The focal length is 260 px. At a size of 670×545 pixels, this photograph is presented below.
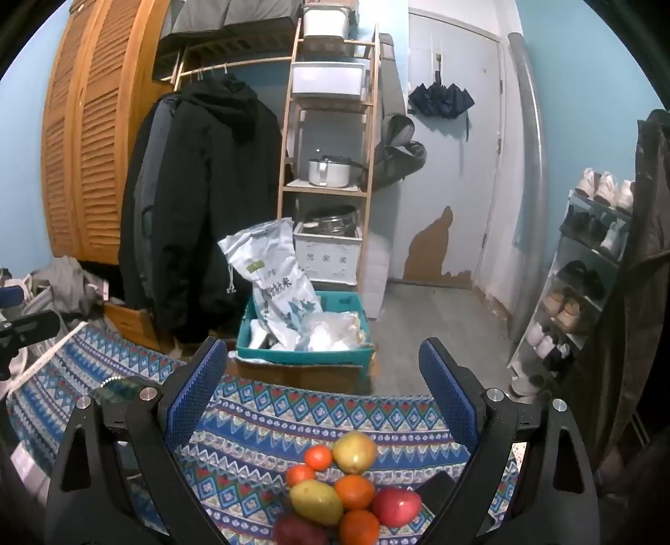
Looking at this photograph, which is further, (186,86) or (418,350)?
(418,350)

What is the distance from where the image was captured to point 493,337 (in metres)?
1.215

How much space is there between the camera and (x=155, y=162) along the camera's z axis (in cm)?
57.4

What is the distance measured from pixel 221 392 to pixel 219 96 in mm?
776

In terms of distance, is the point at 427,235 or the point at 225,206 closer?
the point at 225,206

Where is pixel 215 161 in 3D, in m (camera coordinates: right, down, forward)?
(-0.304, -0.308, 0.636)

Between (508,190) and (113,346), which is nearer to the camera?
(113,346)

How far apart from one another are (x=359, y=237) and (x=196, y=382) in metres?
0.791

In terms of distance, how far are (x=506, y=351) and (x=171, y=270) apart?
1.552 meters

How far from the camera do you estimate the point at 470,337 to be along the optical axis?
1.229 metres

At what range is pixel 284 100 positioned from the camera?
0.935 metres

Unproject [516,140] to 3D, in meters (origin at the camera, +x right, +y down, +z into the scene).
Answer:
(1.247, -0.848, 1.164)

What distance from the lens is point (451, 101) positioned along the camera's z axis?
111.2 cm

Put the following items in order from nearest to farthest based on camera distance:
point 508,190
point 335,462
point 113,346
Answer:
point 335,462 < point 113,346 < point 508,190

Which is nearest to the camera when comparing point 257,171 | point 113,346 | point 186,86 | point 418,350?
point 113,346

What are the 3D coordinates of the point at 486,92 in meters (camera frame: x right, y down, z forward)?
(1.091, -1.198, 1.159)

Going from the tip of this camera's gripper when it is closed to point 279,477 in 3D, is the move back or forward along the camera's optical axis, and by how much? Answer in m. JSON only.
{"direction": "forward", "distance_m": 0.178}

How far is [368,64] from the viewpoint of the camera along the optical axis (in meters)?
0.825

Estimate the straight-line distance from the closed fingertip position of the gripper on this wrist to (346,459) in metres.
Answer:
0.306

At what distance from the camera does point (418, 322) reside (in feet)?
4.444

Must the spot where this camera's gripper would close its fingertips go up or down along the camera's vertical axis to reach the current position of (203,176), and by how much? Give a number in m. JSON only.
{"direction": "up", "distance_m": 0.296}

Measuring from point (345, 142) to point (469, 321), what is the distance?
1213 mm

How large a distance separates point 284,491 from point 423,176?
165.7 cm

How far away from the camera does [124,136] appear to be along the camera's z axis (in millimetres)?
566

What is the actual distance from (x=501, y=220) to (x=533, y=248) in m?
0.441

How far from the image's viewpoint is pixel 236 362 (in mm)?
621

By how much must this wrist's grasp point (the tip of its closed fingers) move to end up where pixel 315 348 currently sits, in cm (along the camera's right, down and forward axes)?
(-2.2, 16.0, 51.4)
